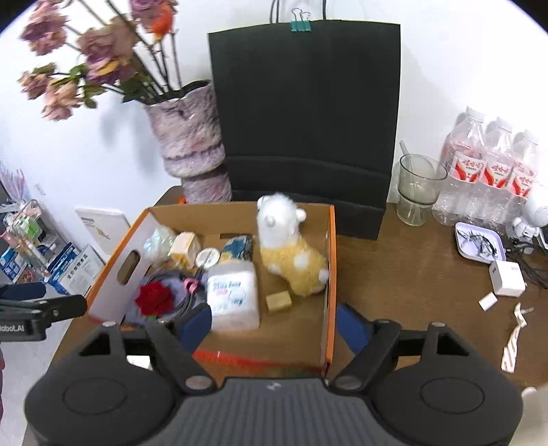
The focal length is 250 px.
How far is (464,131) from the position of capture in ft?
0.941

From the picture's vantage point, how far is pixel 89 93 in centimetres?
26.4

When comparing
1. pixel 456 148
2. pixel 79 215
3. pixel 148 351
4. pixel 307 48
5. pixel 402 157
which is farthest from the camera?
pixel 79 215

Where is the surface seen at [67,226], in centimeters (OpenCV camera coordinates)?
(-121.8, -12.6, 111.8)

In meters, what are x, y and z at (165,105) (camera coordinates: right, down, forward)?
(-0.165, -0.213, 0.312)

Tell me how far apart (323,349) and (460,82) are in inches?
16.88

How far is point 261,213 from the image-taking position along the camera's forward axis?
294 mm

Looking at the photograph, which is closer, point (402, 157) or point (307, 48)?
point (307, 48)

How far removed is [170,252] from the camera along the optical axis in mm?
371

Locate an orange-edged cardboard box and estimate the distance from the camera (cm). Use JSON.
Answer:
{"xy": [330, 274], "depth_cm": 27.7}

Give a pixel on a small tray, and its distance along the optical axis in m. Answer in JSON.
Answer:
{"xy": [480, 242], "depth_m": 0.340}

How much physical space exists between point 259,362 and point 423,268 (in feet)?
0.916

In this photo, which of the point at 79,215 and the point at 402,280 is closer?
the point at 402,280

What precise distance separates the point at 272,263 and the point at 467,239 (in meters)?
0.339

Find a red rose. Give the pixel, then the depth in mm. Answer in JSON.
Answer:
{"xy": [154, 298], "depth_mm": 325}

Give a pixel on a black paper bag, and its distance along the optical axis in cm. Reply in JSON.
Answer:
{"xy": [304, 123], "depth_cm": 30.4}

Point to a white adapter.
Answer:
[507,278]

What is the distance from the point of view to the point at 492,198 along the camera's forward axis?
0.322 metres

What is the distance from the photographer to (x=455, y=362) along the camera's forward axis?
56 mm

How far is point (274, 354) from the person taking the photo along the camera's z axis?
285mm

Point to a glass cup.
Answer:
[418, 185]

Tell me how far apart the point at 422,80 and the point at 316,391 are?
42.4 centimetres

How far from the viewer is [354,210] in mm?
369
